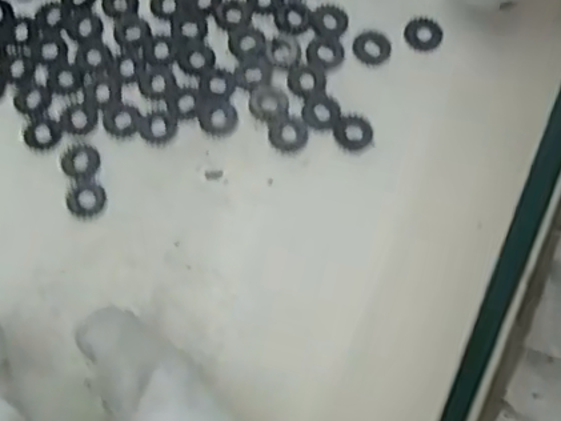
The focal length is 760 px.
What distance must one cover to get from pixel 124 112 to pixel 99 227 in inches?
1.32

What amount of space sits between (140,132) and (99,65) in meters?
0.024

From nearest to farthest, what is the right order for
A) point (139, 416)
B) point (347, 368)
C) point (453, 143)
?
1. point (139, 416)
2. point (347, 368)
3. point (453, 143)

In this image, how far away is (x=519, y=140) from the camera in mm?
212

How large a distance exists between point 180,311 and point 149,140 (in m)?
0.048

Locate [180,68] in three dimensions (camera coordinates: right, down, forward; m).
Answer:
(-0.028, -0.040, 0.213)

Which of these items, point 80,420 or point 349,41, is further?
point 349,41

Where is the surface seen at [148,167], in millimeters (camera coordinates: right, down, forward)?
(-36, -12, 204)

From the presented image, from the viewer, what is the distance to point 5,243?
0.641ft

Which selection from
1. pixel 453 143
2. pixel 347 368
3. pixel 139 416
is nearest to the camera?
pixel 139 416

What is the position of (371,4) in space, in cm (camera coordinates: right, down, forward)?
(2.6, -5.9, 22.2)

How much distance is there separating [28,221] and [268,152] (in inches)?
2.63

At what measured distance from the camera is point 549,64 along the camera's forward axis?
21.5 centimetres

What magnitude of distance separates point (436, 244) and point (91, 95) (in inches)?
4.01

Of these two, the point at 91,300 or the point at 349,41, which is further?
the point at 349,41

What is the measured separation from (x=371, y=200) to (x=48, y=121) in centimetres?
9.0

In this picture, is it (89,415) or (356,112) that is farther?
(356,112)

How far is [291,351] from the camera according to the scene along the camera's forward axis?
0.621ft

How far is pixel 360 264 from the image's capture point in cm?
19.9

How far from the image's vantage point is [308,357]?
0.622 feet

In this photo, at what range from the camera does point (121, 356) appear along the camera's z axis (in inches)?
6.22

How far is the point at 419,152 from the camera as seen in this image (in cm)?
20.9

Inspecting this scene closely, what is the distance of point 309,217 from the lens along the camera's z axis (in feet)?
0.659
